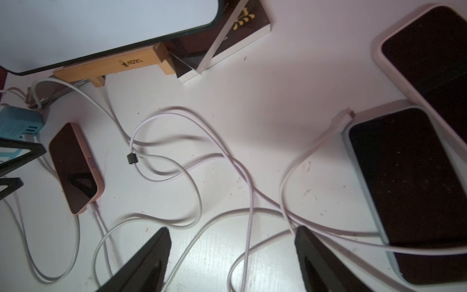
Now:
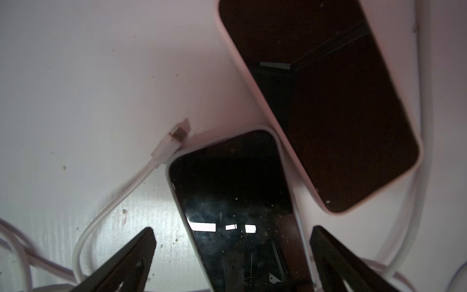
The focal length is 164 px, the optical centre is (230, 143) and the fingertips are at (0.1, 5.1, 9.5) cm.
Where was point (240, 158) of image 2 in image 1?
[398, 126]
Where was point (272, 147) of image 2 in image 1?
[424, 120]
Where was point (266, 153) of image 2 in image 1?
[418, 124]
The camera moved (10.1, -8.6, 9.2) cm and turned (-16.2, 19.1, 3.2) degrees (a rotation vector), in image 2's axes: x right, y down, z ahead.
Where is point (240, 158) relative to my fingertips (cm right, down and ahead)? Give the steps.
In image 1: (398, 126)
Lens distortion: small
Without the rotation = (398, 126) rotated by (16.2, -19.1, -3.2) degrees = (317, 79)
Parallax in y = 79 - 158 = -79 px
Pixels from centre = 79 - 143 = -64 px
Depth = (focal length · move down - pixels from centre · move ahead) / parallax = (164 · (-8.6) - (-64) · 9.2) / (-79) = (-1410.4 - (-588.8)) / (-79) = -821.6 / (-79) = 10.4 cm
Right of the camera = (x - centre x) · depth / focal length = (240 - 230) · 10.4 / 164 = 0.6 cm
Down from the camera = (y - centre y) · depth / focal length = (158 - 143) · 10.4 / 164 = 1.0 cm
Offset = (right, down, depth) - fingertips = (0.6, 1.0, 10.4) - (0.1, 5.1, 9.5) = (0.5, -4.1, 0.9) cm
Is that point where the fingertips would close? no
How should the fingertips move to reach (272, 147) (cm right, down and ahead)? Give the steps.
In image 1: (424, 120)
Lens distortion: small
Without the rotation = (424, 120) rotated by (16.2, -19.1, -3.2) degrees = (334, 74)
Parallax in y = 74 - 147 = -73 px
Pixels from centre = 74 - 143 = -69 px
Depth = (focal length · move down - pixels from centre · move ahead) / parallax = (164 · (-8.6) - (-69) · 9.2) / (-73) = (-1410.4 - (-634.8)) / (-73) = -775.6 / (-73) = 10.6 cm
Right of the camera = (x - centre x) · depth / focal length = (272 - 230) · 10.6 / 164 = 2.7 cm
Down from the camera = (y - centre y) · depth / focal length = (147 - 143) · 10.6 / 164 = 0.3 cm
Offset = (right, down, depth) - fingertips = (2.7, 0.3, 10.6) - (0.1, 5.1, 9.5) = (2.6, -4.8, 1.1) cm
Is that point where the fingertips would close? no
